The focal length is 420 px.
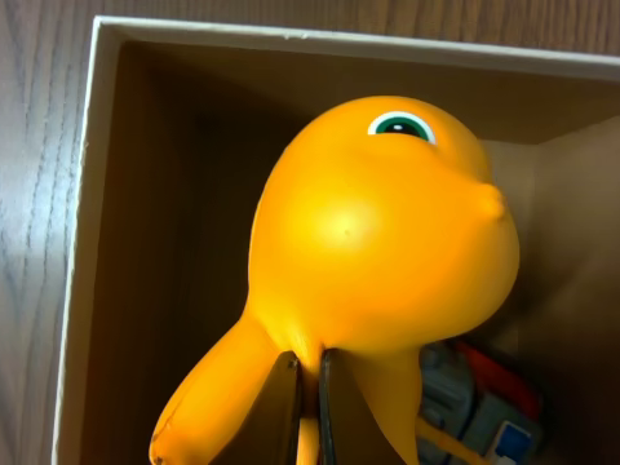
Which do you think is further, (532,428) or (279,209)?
(532,428)

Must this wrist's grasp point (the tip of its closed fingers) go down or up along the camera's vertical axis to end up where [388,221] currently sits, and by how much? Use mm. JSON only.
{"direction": "up", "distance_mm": 37}

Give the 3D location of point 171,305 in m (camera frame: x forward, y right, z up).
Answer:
(0.206, -0.068, -0.036)

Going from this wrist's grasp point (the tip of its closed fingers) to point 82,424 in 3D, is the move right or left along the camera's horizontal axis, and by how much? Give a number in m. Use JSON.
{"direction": "left", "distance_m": 0.071}

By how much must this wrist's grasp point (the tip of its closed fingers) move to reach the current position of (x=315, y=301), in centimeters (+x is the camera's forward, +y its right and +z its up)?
(-0.5, 0.2, 2.0)

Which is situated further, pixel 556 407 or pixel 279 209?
pixel 556 407

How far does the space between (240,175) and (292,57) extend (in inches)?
3.76

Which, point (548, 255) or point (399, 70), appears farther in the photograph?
point (548, 255)

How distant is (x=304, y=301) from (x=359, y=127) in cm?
4.1

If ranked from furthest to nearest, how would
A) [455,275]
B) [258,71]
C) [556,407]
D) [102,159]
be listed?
1. [556,407]
2. [258,71]
3. [102,159]
4. [455,275]

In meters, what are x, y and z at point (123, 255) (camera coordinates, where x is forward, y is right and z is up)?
(0.150, -0.067, -0.008)

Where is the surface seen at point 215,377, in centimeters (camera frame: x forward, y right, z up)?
(9.8, -2.2, -3.4)

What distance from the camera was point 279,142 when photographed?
22.3cm

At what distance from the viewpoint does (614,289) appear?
15.2cm

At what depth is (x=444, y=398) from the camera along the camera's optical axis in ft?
0.51

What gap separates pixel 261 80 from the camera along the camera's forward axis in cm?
16.0

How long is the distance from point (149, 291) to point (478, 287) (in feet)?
0.46

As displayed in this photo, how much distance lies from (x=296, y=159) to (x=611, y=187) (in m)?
0.13

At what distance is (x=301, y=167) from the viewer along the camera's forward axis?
3.74 inches

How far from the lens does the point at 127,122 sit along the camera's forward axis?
0.14 meters

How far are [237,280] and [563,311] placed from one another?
0.15m

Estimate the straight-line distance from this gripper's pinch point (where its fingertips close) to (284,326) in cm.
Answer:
1.4

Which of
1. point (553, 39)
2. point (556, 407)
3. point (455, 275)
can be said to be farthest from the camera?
point (553, 39)

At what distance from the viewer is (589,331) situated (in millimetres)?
165

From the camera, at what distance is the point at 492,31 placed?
221mm

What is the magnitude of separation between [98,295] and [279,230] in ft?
0.25

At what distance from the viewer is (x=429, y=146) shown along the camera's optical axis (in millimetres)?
90
